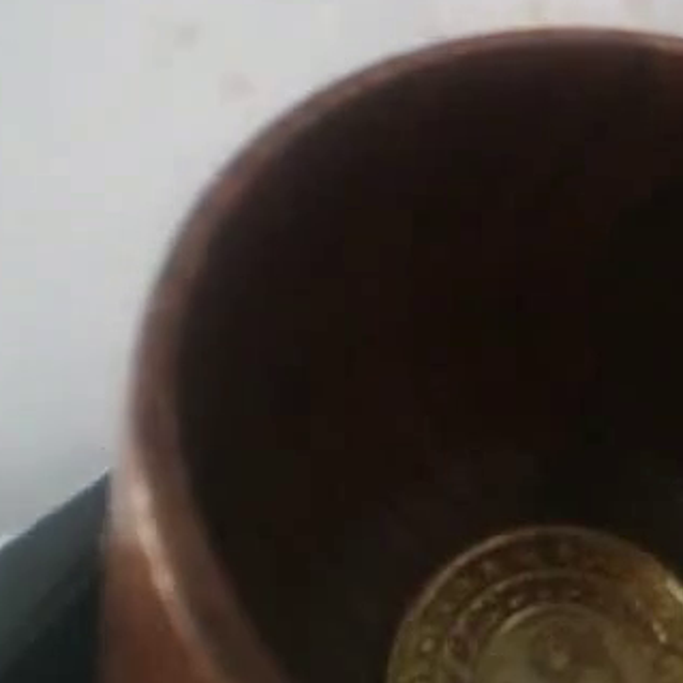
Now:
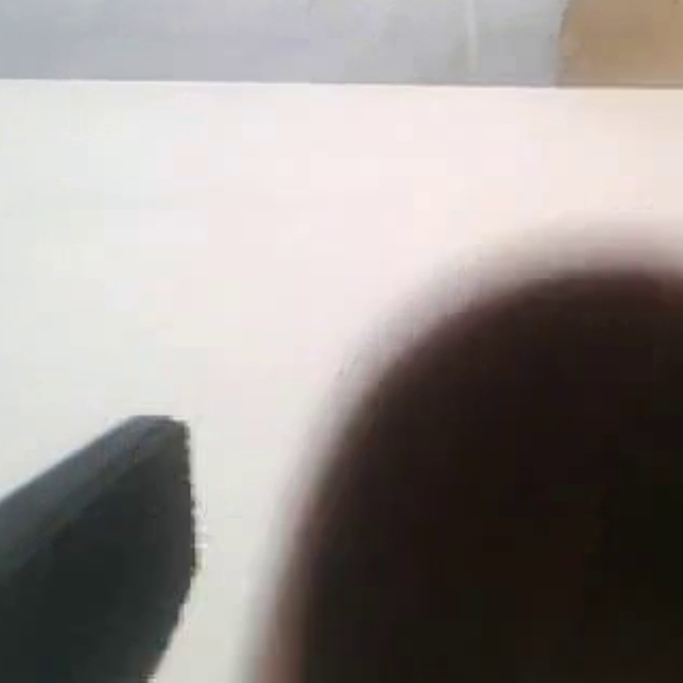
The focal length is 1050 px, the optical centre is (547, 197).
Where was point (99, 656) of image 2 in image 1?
on the gripper
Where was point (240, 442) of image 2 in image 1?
out of view
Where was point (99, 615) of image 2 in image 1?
on the gripper
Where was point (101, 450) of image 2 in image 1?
on the gripper
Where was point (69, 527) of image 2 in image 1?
on the gripper
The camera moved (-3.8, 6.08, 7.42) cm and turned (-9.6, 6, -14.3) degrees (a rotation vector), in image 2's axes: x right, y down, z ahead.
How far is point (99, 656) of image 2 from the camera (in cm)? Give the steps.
Match in image 1: it moves with the camera, so can't triangulate
Estimated depth ≈ 9.8 cm
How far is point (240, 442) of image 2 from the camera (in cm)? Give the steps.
Match in image 1: out of view, so can't triangulate
Estimated depth ≈ 23.0 cm
